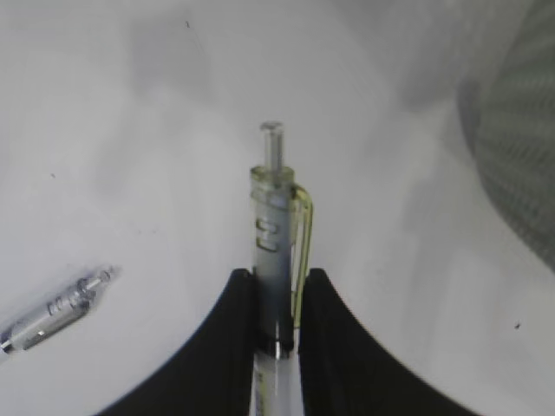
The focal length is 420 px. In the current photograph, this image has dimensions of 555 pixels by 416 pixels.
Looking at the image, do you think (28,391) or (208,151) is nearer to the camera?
(208,151)

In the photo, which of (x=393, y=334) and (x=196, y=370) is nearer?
(x=196, y=370)

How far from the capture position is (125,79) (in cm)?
18.6

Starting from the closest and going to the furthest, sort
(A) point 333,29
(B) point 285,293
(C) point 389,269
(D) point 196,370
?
(D) point 196,370, (B) point 285,293, (A) point 333,29, (C) point 389,269

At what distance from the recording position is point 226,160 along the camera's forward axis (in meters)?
0.191

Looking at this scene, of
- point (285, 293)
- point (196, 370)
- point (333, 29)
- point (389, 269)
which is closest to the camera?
point (196, 370)

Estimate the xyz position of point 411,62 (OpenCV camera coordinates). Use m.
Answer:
(0.055, -0.053, 0.177)

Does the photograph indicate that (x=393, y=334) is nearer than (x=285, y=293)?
No

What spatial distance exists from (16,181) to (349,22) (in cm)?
16.6

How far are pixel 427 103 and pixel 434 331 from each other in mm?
106

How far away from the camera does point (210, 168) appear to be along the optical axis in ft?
0.632

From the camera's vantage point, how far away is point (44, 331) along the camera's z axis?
20.9 centimetres

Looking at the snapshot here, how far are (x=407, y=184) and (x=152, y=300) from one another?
13.3 centimetres

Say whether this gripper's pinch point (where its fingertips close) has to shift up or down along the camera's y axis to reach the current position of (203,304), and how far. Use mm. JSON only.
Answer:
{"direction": "down", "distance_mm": 30}

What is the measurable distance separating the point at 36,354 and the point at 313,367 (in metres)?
0.190

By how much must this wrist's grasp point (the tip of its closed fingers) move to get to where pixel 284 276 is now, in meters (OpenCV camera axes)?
(0.003, -0.004, -0.016)

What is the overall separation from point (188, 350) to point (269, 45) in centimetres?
13.6

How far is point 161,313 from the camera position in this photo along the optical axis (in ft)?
0.687

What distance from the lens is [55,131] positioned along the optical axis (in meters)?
0.194

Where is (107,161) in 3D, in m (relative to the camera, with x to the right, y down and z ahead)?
(-0.078, -0.013, 0.195)

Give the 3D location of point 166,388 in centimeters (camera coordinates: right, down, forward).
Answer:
(-1.7, 3.1, 6.6)

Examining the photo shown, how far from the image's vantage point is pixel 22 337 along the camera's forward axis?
208 mm

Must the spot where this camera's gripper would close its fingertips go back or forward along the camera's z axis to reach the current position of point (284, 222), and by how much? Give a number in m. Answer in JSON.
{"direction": "back", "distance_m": 0.020}

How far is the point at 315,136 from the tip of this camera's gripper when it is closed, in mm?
84

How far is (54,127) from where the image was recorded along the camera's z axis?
7.61 inches

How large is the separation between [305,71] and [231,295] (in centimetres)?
11.3

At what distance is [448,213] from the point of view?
190 millimetres
